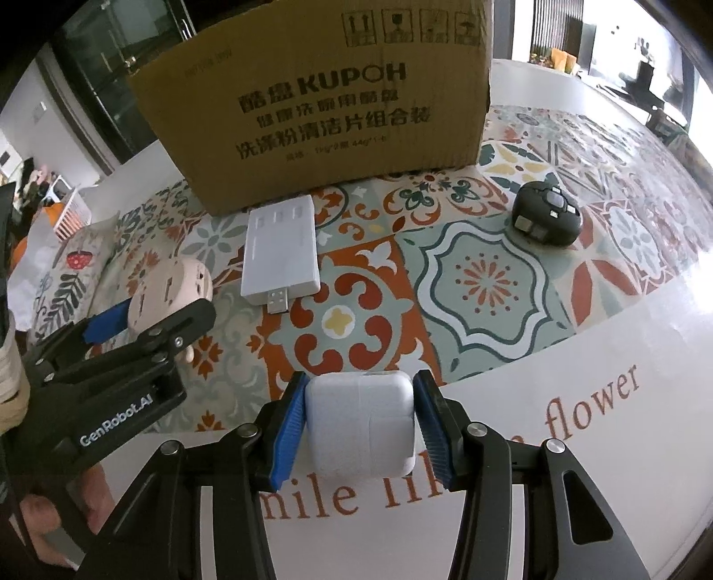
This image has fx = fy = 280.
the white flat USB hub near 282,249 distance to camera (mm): 164
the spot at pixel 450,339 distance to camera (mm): 143
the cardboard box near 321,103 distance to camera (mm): 135
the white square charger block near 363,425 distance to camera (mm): 95
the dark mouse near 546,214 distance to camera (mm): 141
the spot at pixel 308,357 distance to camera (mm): 149
